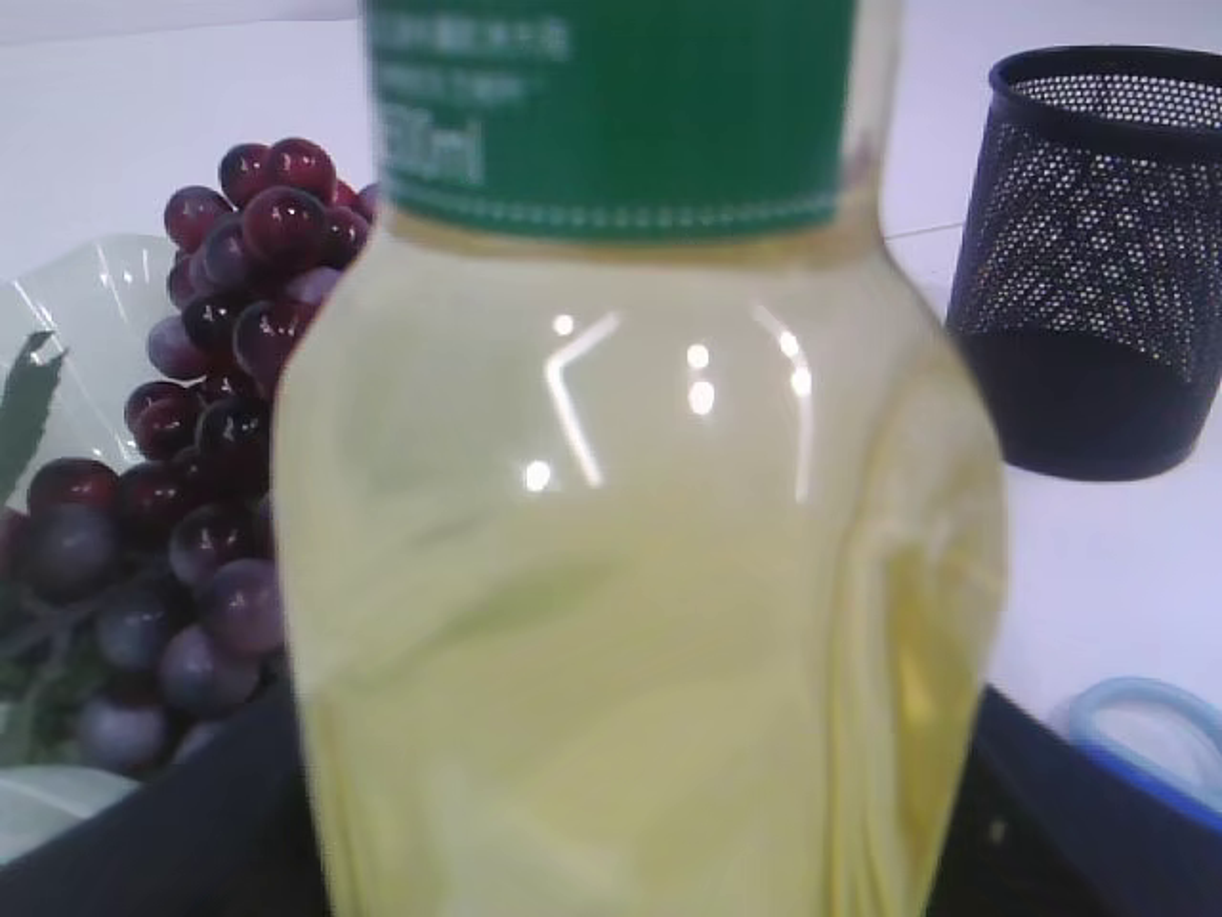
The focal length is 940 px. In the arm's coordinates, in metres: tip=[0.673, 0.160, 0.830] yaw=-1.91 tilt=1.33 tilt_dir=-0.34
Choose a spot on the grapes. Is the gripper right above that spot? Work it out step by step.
Grapes: at (209, 440)
Going straight down, the gripper lands: below the picture
Error right in the picture ≈ -0.089 m
Error up in the picture ≈ 0.084 m
Picture right, in the arm's axes = (cos(yaw), sin(yaw)) = (cos(-1.91), sin(-1.91)) = (-0.333, -0.943)
Picture up, in the arm's axes = (-sin(yaw), cos(yaw)) = (0.943, -0.333)
Move = error right × picture right + error up × picture up = -0.089 × (-0.333, -0.943) + 0.084 × (0.943, -0.333) = (0.109, 0.056) m
Goal = tip + move = (0.673, 0.160) + (0.109, 0.056) = (0.782, 0.216) m
Length of the move = √(0.109² + 0.056²) = 0.123 m
Lined up (within 0.02 m)? 0.123 ≥ 0.02, so no
